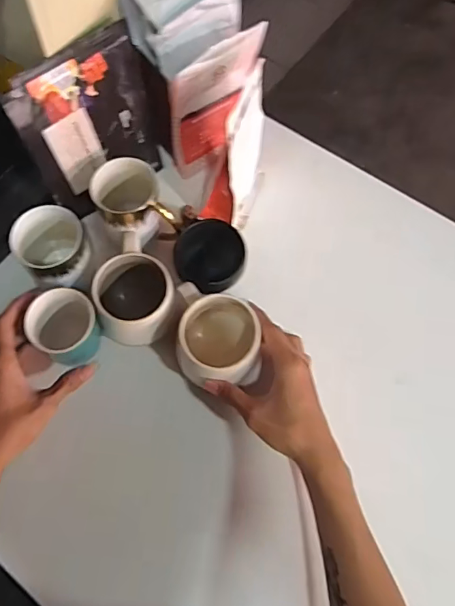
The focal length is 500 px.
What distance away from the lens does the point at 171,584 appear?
48.4 centimetres

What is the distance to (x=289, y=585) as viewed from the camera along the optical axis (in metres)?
0.493

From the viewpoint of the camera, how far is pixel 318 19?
6.271 ft

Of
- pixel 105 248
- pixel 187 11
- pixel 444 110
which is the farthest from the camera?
pixel 444 110

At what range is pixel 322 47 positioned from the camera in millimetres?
1737

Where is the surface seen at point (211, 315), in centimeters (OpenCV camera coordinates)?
(-1.9, 1.0, 55.9)

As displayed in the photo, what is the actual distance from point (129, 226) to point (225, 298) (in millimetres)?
127

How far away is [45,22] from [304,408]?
415mm

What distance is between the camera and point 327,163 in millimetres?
655

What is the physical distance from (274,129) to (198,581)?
0.509 meters

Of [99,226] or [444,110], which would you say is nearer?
[99,226]

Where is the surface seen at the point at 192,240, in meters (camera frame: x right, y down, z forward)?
(-0.042, -0.076, 0.586)

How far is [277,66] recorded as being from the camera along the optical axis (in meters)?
1.963

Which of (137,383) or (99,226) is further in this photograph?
(99,226)

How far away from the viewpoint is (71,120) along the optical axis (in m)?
0.488

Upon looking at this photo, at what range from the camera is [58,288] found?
19.48 inches

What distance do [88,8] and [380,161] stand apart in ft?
5.027

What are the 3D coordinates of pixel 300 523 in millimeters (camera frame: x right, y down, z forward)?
(67, 201, 509)

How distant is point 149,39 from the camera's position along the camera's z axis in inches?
19.23

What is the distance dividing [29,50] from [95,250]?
232 millimetres

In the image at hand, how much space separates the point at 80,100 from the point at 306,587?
50.9 centimetres

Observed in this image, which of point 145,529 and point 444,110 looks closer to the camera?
point 145,529

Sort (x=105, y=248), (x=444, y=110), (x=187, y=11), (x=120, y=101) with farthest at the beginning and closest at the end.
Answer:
(x=444, y=110) > (x=105, y=248) > (x=120, y=101) > (x=187, y=11)
